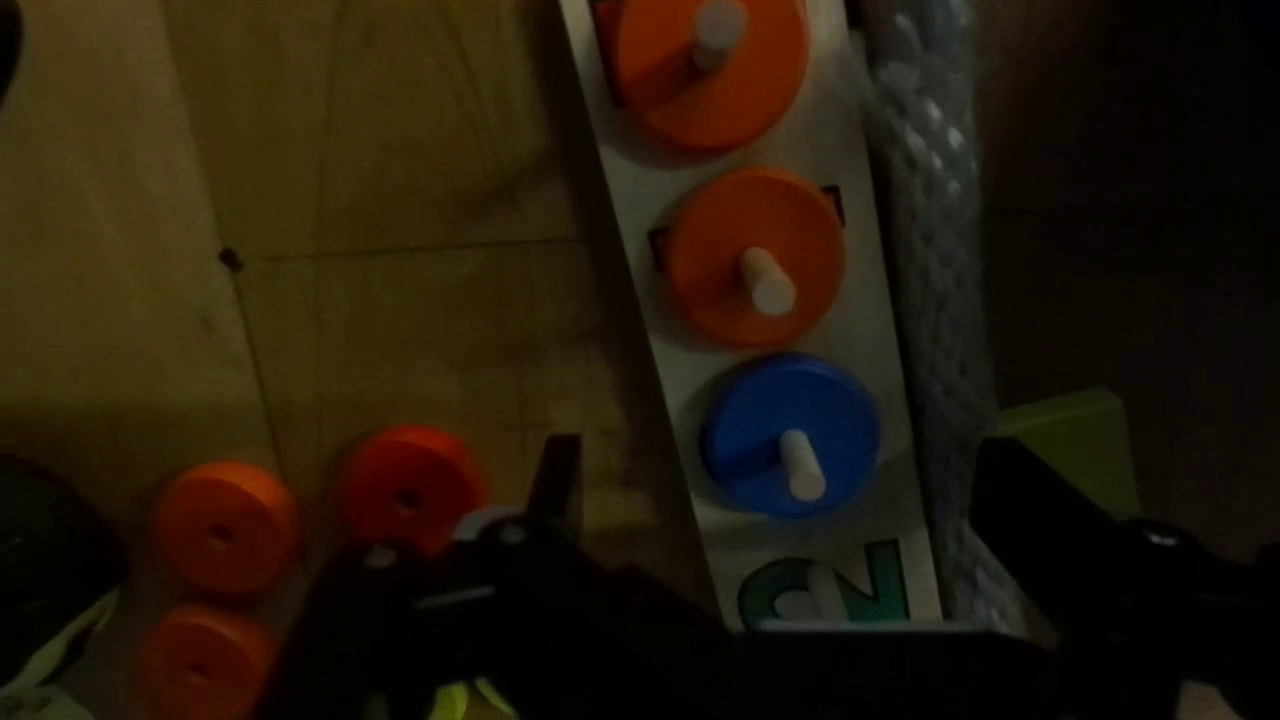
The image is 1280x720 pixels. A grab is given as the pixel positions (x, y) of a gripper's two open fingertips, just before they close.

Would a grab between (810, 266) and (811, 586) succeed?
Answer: No

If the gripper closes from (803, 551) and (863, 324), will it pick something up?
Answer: Yes

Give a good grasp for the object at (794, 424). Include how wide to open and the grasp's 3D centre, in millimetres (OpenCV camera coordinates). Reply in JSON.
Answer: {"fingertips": [[655, 458], [928, 408]], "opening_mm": 60, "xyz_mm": [32, 15, 161]}

